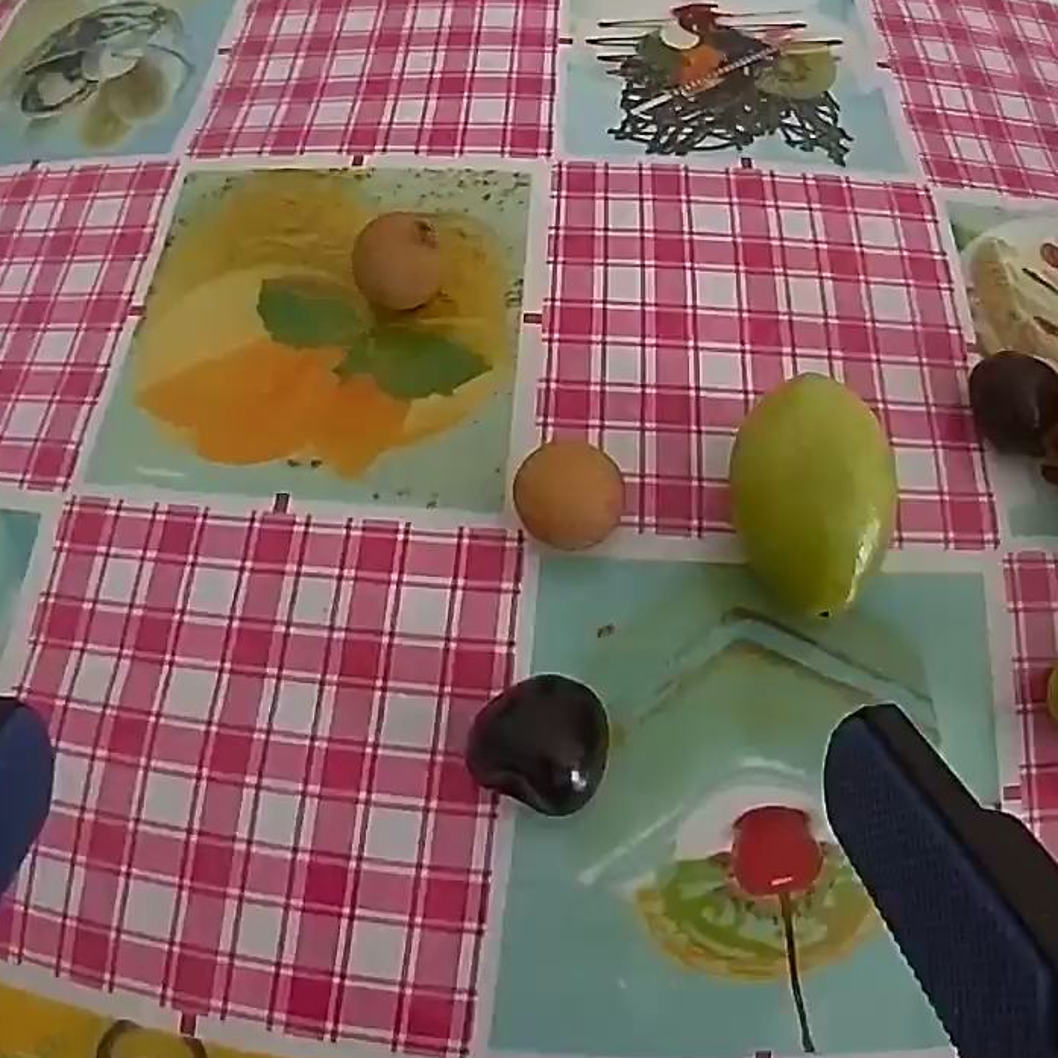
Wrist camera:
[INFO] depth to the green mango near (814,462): 7.2 inches
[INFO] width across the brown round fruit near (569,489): 1.0 inches
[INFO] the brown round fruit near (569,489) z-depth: 7.9 inches
